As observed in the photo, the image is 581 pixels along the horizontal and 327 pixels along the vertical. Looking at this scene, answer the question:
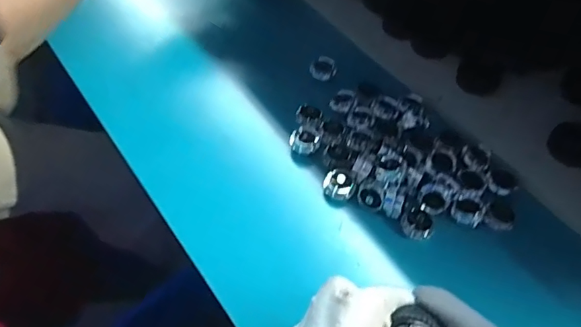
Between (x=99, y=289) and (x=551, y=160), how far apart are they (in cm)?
79.9

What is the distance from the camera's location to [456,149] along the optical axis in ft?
1.316

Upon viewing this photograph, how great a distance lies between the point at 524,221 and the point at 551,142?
0.078m

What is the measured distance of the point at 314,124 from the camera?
42.0 centimetres

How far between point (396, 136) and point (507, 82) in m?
0.119

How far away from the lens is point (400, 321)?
25.7cm

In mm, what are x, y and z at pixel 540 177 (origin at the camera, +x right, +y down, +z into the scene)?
(203, 11, 389)

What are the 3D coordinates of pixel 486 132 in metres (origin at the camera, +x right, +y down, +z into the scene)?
(0.171, -0.027, 0.418)

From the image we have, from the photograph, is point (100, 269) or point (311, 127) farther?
point (100, 269)

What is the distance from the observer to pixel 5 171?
2.054 ft

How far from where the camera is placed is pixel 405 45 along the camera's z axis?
18.86 inches

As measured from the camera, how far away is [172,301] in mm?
683

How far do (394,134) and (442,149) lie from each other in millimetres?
41

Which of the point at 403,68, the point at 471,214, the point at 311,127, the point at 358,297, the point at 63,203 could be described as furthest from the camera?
the point at 63,203

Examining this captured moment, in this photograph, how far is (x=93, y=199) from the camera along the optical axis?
85.4 cm

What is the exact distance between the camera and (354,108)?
1.400ft

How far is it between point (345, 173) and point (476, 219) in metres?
0.105

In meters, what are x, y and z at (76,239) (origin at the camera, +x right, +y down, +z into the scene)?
(-0.383, 0.137, 0.859)

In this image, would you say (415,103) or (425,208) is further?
(415,103)

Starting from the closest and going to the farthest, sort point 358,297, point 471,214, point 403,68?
point 358,297 < point 471,214 < point 403,68

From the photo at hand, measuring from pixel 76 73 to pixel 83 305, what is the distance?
574 millimetres

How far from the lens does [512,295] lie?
1.278ft

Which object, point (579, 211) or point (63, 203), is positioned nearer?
point (579, 211)
